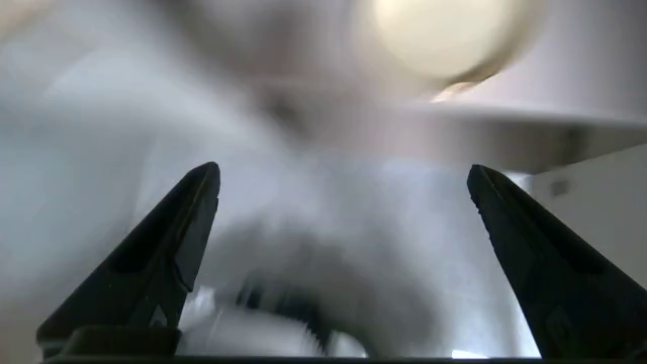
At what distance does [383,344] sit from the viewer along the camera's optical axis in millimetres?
661

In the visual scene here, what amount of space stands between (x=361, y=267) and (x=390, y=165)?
22.4cm

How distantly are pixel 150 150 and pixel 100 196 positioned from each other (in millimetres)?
158

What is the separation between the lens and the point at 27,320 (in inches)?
23.41

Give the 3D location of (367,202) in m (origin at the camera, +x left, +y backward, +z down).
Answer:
(-0.095, -0.701, 0.044)

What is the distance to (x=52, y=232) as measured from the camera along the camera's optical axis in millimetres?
606

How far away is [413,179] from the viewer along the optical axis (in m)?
0.69

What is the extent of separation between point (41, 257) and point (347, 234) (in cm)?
57.5

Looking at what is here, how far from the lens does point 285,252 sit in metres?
0.73

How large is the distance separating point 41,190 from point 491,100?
2.339 ft

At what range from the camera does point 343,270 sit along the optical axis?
69.9 cm

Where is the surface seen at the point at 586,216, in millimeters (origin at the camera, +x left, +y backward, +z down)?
(-322, -399, 42)

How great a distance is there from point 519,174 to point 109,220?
0.83 metres

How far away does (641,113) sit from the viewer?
0.870 ft

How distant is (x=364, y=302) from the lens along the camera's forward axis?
68.3 cm

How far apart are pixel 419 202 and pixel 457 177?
0.09 metres

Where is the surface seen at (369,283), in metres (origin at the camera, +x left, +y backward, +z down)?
(-0.097, -0.685, 0.211)

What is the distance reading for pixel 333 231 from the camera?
2.329 ft
